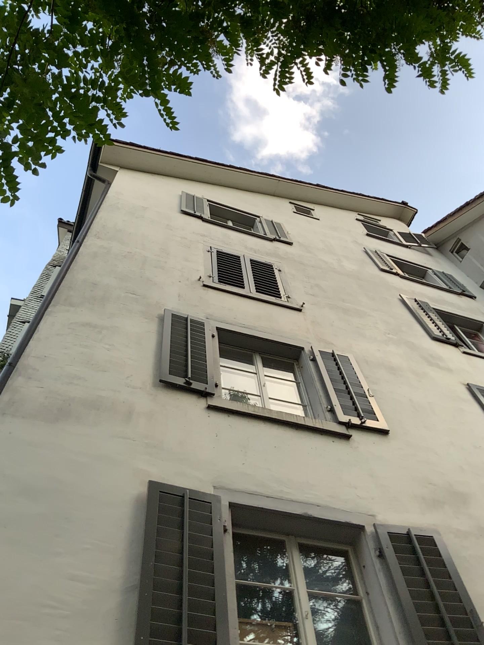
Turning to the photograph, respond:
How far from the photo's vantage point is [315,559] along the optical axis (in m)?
4.18

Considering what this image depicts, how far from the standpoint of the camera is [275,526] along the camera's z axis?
401cm

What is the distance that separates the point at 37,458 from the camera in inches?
145

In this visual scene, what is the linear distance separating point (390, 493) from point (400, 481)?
0.25 meters

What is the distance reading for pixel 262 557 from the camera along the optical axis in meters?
4.08

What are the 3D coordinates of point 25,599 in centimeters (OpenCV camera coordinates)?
(-116, 149, 288)

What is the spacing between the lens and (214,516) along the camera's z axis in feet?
12.0

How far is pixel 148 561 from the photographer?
3250 millimetres

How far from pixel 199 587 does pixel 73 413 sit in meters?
1.68

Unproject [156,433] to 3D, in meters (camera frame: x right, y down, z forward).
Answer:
(-0.69, 0.89, 4.27)

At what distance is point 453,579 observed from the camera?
3920mm

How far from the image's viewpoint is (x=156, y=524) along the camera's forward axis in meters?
3.47

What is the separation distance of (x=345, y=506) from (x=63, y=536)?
2122 millimetres

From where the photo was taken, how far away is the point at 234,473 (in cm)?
417

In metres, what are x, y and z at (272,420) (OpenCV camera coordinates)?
(0.27, 0.91, 4.91)
